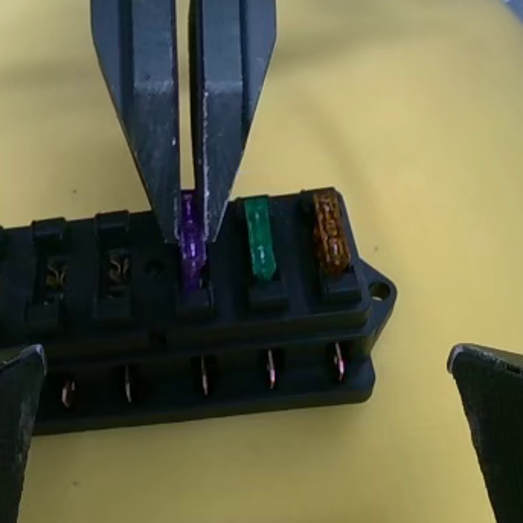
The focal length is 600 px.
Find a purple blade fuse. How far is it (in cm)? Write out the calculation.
Pixel: (192, 224)
Edges: (188, 190), (196, 291)
Span in the image = sqrt((196 - 188)^2 + (291 - 190)^2) = 101 px
Real span ≈ 2.2 cm
Distance from the camera = focal length * real span / span in the image = 600 * 2.2 / 101 = 13.1 cm
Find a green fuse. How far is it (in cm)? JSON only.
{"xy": [256, 206], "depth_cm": 14.1}
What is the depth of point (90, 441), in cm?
14.8
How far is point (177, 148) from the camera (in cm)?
12.2
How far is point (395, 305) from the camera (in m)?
0.157
